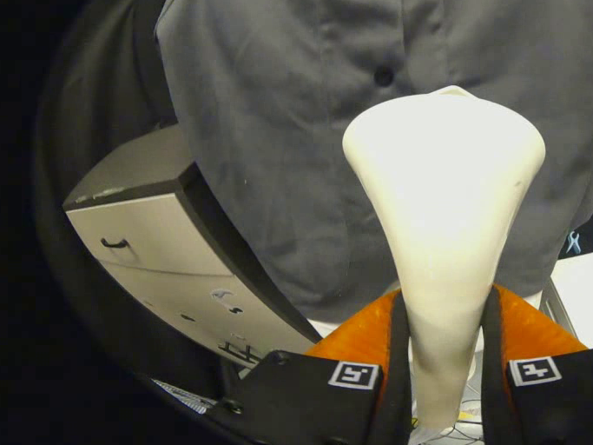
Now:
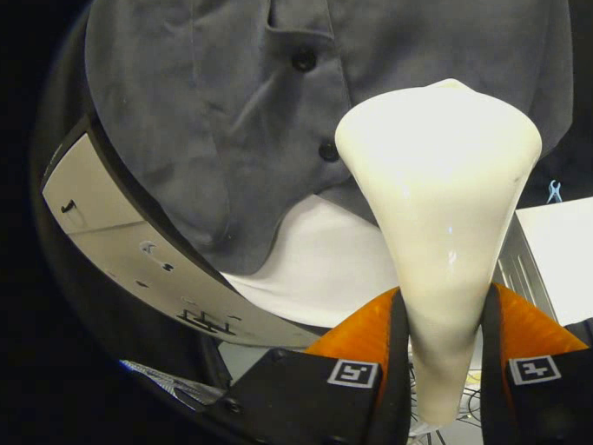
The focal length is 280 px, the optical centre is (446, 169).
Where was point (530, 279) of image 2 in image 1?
[557, 318]
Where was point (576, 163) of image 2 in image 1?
out of view
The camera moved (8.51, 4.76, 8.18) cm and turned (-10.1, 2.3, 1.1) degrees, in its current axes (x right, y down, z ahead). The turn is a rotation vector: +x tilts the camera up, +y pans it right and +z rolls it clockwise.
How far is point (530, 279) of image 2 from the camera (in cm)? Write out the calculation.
Match in image 1: (557, 318)
Lens distortion: too large to triangulate
Depth by eye ≈ 60.8 cm
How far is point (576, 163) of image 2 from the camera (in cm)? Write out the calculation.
Match in image 1: out of view, so can't triangulate
Depth by eye ≈ 118.9 cm
